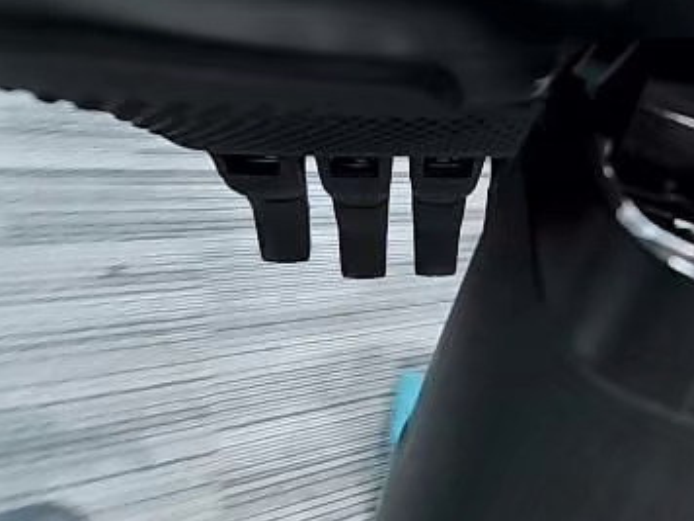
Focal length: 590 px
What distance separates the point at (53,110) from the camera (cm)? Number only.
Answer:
63
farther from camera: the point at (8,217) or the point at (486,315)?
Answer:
point at (8,217)
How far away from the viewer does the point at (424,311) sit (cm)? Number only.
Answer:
66
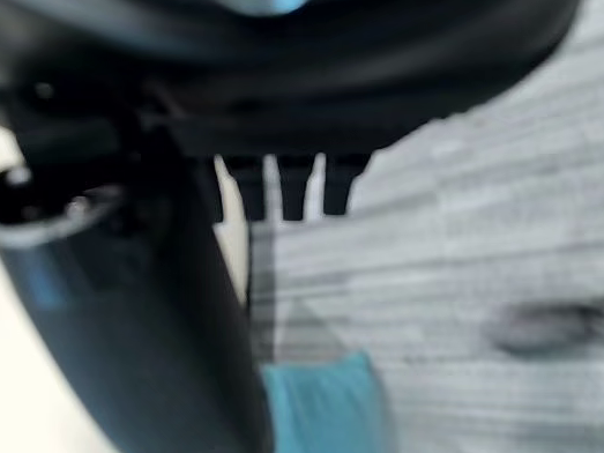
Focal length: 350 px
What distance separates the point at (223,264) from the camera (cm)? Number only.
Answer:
8
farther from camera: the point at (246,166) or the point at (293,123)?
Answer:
point at (246,166)
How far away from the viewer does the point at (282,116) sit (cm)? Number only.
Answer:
6
